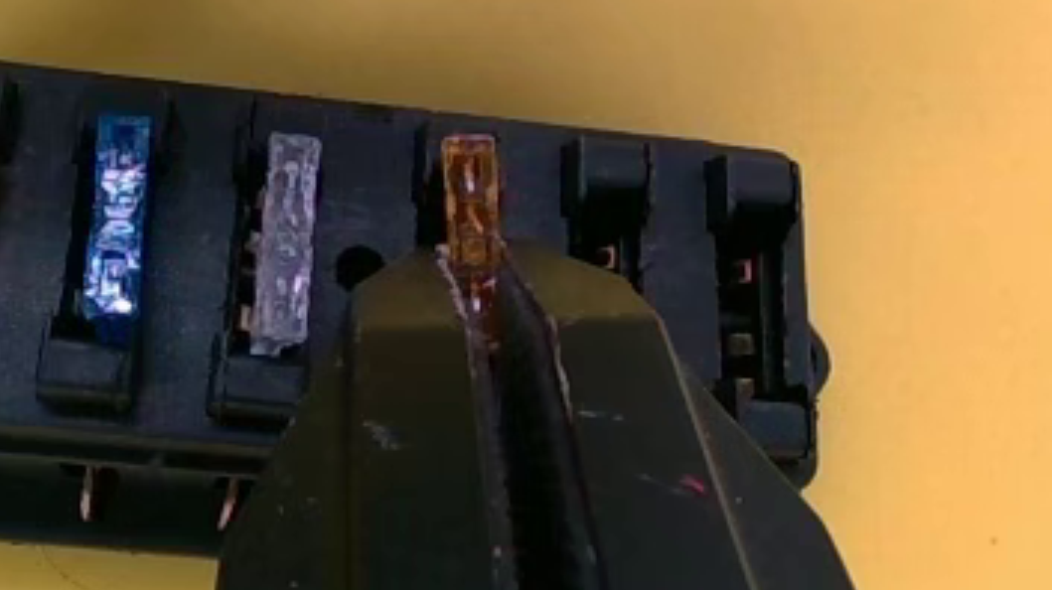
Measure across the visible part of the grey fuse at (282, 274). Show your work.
Real span ≈ 2.1 cm
Opposite edges: (277, 353), (293, 136)
Span in the image = √((293 − 277)² + (353 − 136)²) = 218 px
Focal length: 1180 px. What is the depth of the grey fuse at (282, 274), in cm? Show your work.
Distance = focal length × real span / span in the image = 1180 × 2.1 / 218 = 11.4 cm
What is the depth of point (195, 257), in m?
0.11
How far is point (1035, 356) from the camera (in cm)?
14.1
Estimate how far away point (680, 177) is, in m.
0.12
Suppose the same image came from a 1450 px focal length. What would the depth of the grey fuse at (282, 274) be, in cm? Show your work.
Distance = focal length × real span / span in the image = 1450 × 2.1 / 218 = 14.0 cm
